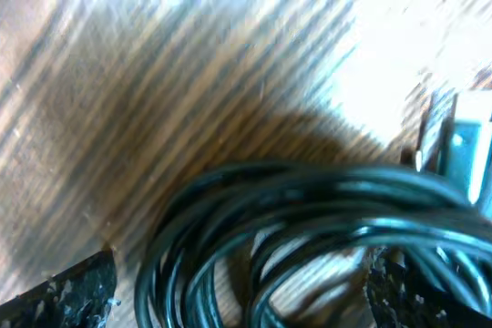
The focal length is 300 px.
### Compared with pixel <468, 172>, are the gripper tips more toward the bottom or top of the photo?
bottom

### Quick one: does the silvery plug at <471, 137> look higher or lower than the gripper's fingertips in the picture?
higher

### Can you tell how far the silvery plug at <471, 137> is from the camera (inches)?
3.4

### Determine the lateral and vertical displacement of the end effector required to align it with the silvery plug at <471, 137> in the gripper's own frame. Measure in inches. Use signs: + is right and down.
[2.6, -1.6]

